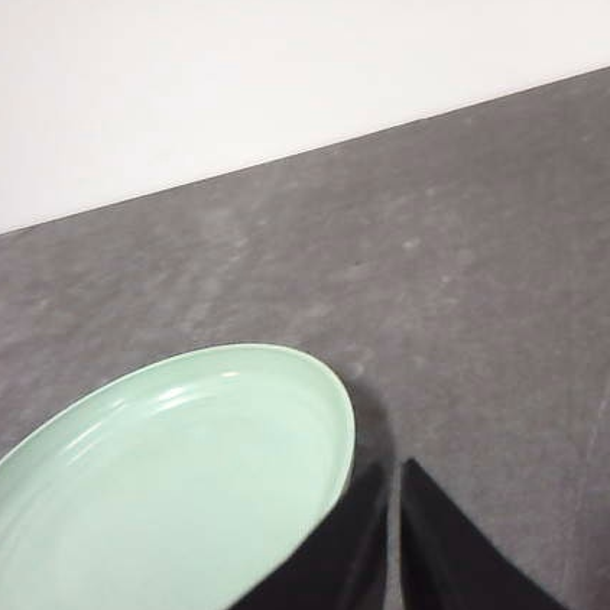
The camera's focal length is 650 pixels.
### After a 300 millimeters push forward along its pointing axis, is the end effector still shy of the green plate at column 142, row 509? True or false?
false

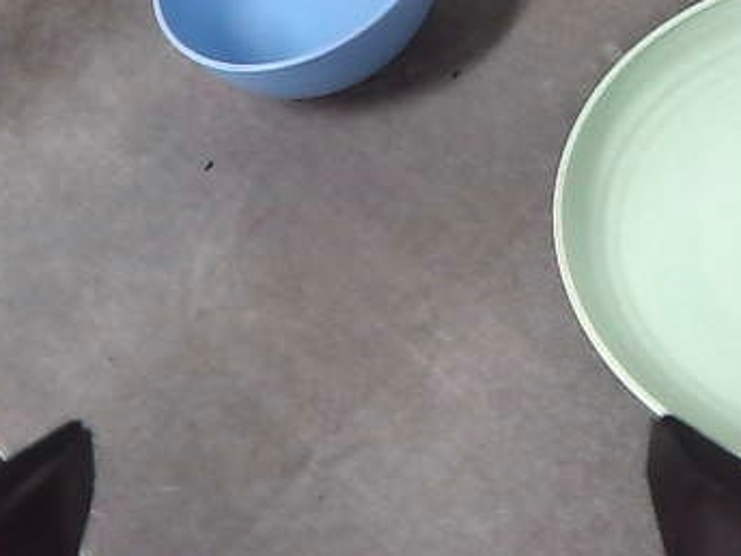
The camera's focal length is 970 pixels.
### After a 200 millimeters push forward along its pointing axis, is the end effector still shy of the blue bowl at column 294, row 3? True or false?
true

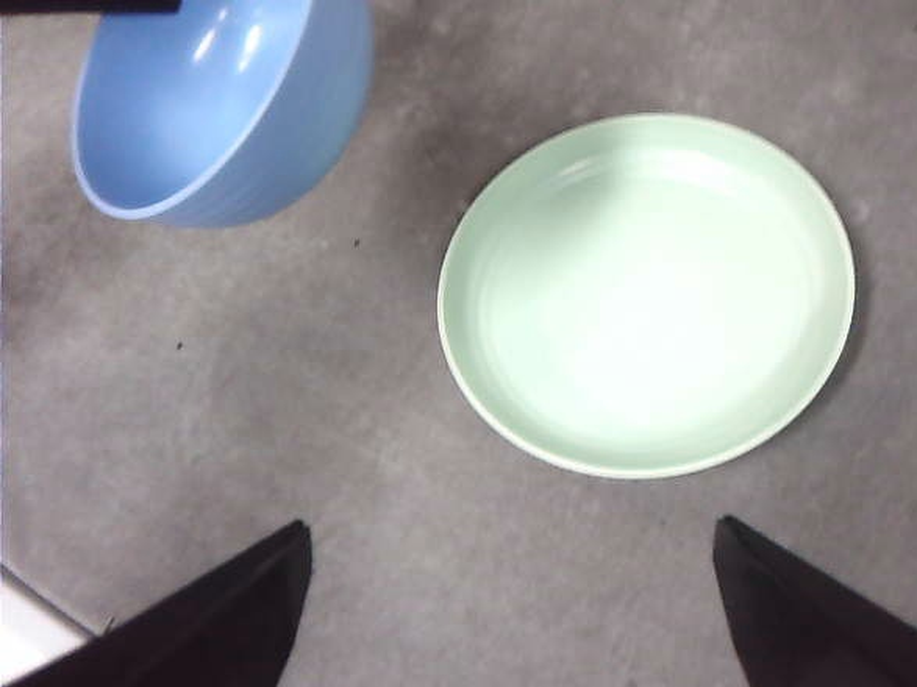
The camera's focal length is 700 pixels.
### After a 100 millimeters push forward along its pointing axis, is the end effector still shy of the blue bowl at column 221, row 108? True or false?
true

